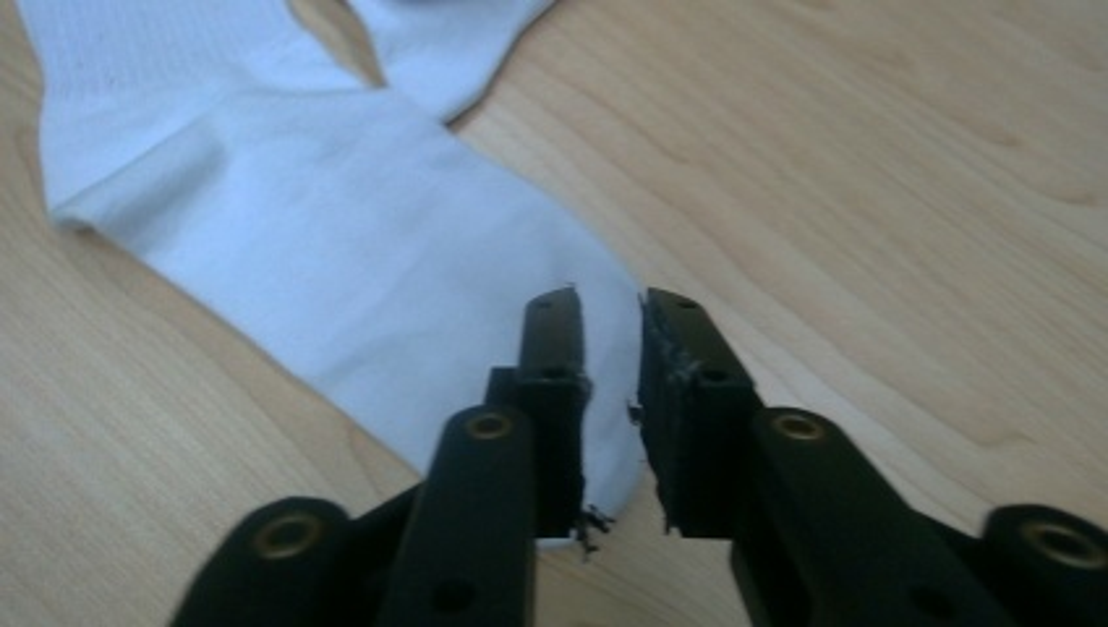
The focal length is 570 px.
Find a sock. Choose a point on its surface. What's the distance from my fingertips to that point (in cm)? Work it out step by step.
Where the fingertips would meet: pixel (597, 356), depth ≈ 11.2 cm
Sock: pixel (283, 184), depth ≈ 16.1 cm
Ahead = object depth − fingertip depth = 16.1 − 11.2 = 4.9 cm
Right of the fingertips ≈ -8.6 cm
Down from the fingertips ≈ -4.6 cm
Straight-line distance = √(ahead² + right² + down²) = √(4.9² + (-8.6)² + (-4.6)²) = 10.9 cm
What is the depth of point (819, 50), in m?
0.206
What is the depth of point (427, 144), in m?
0.171
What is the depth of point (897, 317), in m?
0.180
